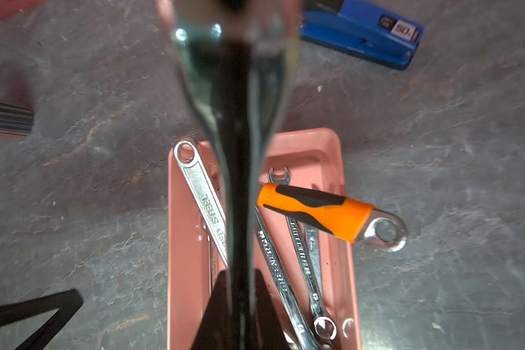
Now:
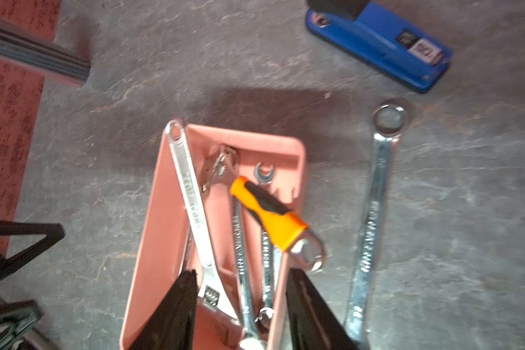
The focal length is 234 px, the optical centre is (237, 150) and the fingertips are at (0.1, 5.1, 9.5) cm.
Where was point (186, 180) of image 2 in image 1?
[206, 204]
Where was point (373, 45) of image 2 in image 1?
[355, 34]
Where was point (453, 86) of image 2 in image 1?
[426, 58]
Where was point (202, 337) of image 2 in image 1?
out of view
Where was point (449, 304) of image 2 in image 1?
[482, 248]
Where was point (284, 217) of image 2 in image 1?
[344, 206]
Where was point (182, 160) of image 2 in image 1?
[197, 184]
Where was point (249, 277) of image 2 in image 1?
[292, 291]
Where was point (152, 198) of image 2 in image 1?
[169, 238]
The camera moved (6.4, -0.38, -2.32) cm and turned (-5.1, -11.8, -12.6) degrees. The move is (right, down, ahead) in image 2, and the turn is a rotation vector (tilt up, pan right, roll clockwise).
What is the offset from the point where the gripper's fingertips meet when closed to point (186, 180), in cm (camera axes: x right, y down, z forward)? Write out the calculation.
In image 1: (206, 204)
Lens distortion: small
With the camera's turn undone = (206, 204) rotated by (5.1, 11.8, 12.6) degrees = (246, 180)
Parallax in x = 246 - 186 = 60 px
Pixels from centre = 246 - 237 = 9 px
Depth = (focal length × move right - pixels from centre × move ahead) / parallax = (234 × 6.4 - 9 × (-2.32)) / 60 = (1497.6 - (-20.88)) / 60 = 1518.48 / 60 = 25.3 cm
Right of the camera ≈ -5.6 cm
Down from the camera ≈ 3.0 cm
Offset = (right, down, depth) - fingertips = (-5.6, 3.0, 25.3) - (0.1, 5.1, 9.5) = (-5.7, -2.1, 15.8) cm
Would closing now pinch that exact spot? no
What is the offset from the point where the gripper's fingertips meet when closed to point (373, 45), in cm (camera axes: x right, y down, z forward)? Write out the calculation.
In image 1: (355, 34)
Lens distortion: small
With the camera's turn undone = (355, 34) rotated by (5.1, 11.8, 12.6) degrees = (463, 27)
Parallax in x = 463 - 373 = 90 px
Pixels from centre = 463 - 237 = 226 px
Depth = (focal length × move right - pixels from centre × move ahead) / parallax = (234 × 6.4 - 226 × (-2.32)) / 90 = (1497.6 - (-524.32)) / 90 = 2021.92 / 90 = 22.5 cm
Right of the camera ≈ 13.1 cm
Down from the camera ≈ -9.4 cm
Offset = (right, down, depth) - fingertips = (13.1, -9.4, 22.5) - (0.1, 5.1, 9.5) = (13.0, -14.5, 13.0) cm
Would closing now pinch that exact spot? no
